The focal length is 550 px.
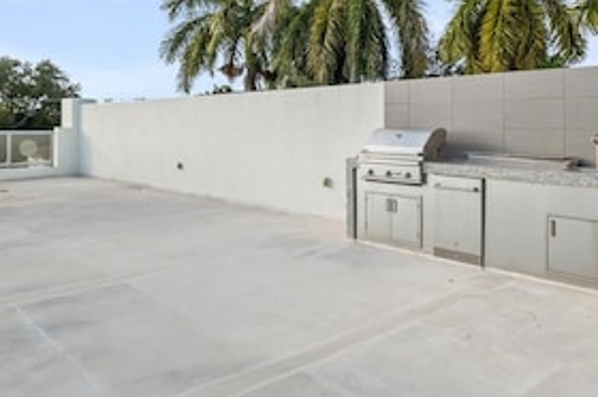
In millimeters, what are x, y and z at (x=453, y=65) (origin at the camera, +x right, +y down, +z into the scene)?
(3141, -2766, 11099)

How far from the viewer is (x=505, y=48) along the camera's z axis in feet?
31.0

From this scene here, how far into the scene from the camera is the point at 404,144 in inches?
247

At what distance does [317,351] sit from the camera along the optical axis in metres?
3.67

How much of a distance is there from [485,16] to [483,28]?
12.1 inches

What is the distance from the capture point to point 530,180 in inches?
203

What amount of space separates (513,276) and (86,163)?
11903 millimetres

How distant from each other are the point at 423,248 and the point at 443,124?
1634 mm

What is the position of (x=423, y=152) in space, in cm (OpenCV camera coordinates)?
(136, -54, 609)

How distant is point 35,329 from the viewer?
12.9 feet

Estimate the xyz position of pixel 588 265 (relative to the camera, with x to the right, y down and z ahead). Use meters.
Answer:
(2.43, 0.53, 4.87)

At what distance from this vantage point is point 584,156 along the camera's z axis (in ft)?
18.1

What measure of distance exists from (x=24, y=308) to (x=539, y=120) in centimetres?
515

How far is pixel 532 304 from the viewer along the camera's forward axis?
4604 mm

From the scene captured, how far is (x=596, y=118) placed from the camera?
537 centimetres

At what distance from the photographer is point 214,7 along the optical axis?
1258cm
